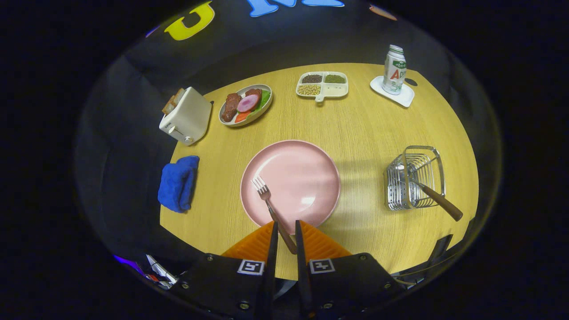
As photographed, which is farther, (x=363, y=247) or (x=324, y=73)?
(x=324, y=73)

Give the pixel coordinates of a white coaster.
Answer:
[406,98]

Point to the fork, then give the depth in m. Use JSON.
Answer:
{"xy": [270, 206], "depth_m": 0.280}

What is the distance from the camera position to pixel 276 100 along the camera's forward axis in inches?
16.57

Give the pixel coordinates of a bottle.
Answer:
(394,70)

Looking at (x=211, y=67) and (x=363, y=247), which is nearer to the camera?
(x=363, y=247)

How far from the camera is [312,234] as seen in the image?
109mm

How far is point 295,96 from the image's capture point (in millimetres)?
404

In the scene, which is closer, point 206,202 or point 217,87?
point 206,202

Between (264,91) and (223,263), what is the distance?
1.677 ft

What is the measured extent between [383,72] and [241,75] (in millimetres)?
639

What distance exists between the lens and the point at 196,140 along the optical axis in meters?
0.458

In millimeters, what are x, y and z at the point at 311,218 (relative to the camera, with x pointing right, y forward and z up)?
(42, 241, -107)

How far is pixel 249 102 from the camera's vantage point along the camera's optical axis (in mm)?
408

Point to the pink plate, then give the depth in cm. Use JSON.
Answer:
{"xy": [307, 164], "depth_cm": 29.5}

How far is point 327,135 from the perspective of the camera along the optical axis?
0.317 metres

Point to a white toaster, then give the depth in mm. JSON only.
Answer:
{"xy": [186, 116], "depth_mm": 373}

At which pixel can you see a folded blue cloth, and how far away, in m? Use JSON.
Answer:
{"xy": [178, 182], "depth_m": 0.330}

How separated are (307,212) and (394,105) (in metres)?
0.389

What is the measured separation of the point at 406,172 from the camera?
0.149 metres

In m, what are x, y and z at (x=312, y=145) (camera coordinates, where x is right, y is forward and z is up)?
(0.050, 0.289, 0.048)

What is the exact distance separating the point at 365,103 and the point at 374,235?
0.362 m

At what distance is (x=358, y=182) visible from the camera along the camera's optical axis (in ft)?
0.826
